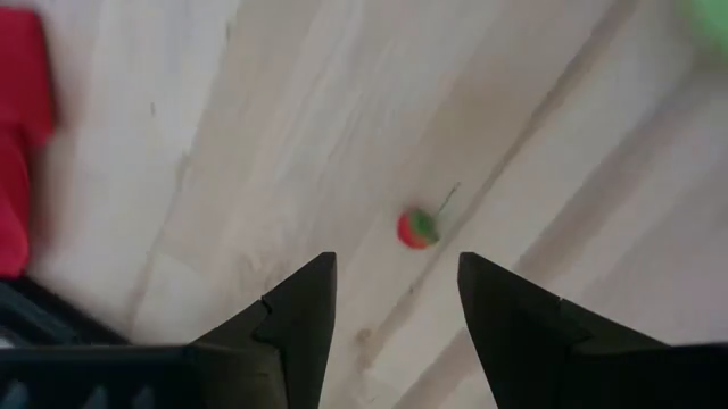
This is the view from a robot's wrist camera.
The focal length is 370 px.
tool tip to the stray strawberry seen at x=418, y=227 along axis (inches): 4.6
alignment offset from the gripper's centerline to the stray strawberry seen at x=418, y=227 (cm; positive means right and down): [2.1, 3.5]
